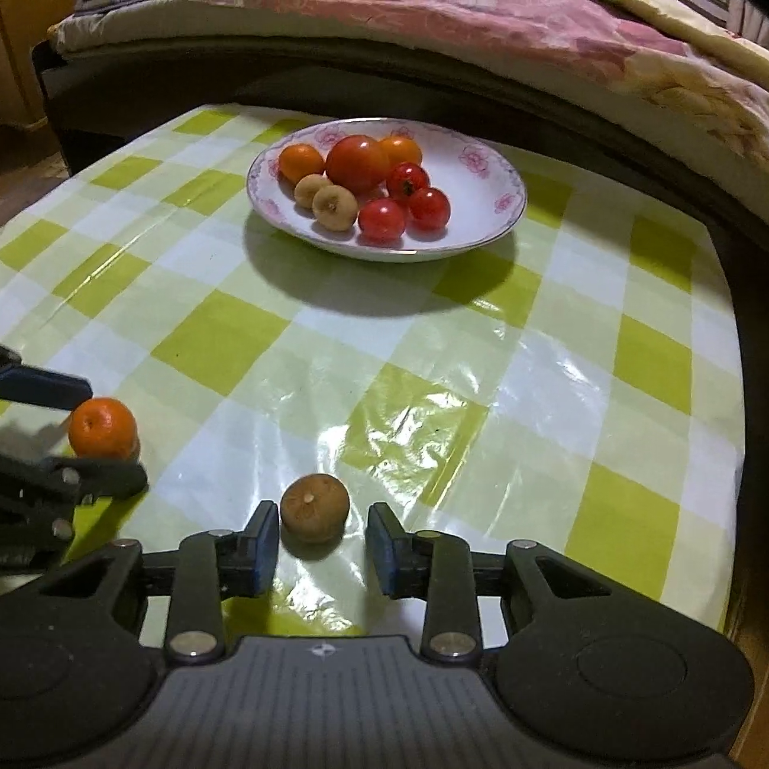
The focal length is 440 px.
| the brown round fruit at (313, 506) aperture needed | 0.9 inches |
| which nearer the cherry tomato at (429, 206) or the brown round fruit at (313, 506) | The brown round fruit |
